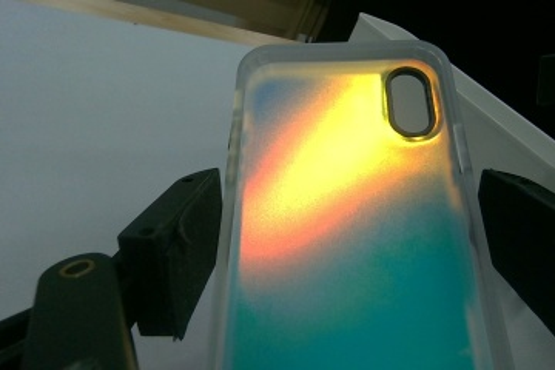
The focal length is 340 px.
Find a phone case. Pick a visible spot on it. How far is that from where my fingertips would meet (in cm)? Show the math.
Where the fingertips would meet: pixel (345, 204), depth ≈ 11.2 cm
Phone case: pixel (352, 293), depth ≈ 7.6 cm
Ahead = object depth − fingertip depth = 7.6 − 11.2 = -3.6 cm
Right of the fingertips ≈ -0.2 cm
Down from the fingertips ≈ 1.8 cm
Straight-line distance = √(ahead² + right² + down²) = √((-3.6)² + (-0.2)² + 1.8²) = 4.0 cm
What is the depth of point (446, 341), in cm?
7.2
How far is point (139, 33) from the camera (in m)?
0.31
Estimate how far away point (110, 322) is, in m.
0.05
